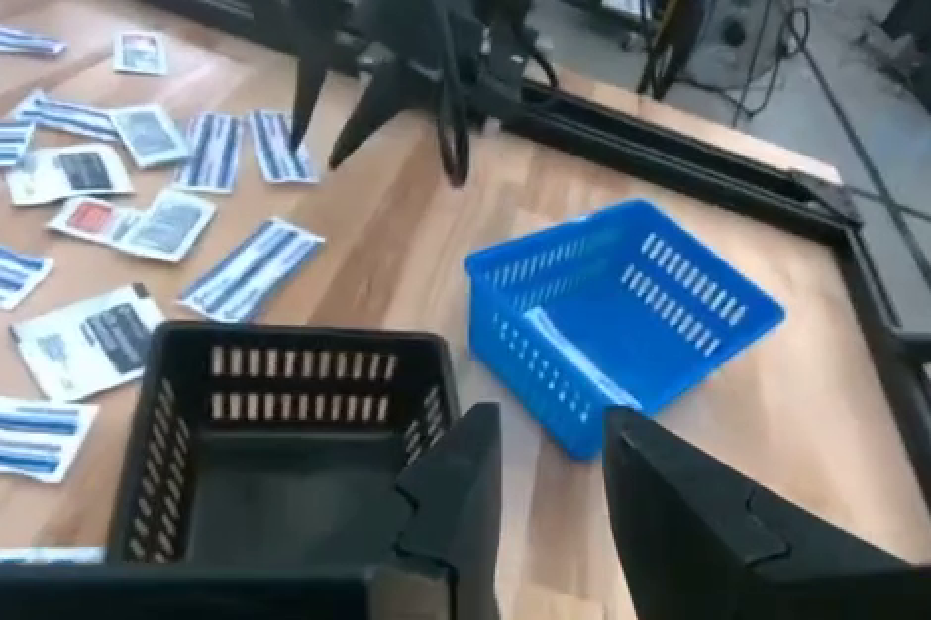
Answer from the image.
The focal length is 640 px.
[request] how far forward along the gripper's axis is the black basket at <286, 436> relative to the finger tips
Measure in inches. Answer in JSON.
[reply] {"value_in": 5.9}
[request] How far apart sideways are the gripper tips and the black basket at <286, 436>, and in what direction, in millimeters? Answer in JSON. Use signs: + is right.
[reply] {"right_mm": -101}
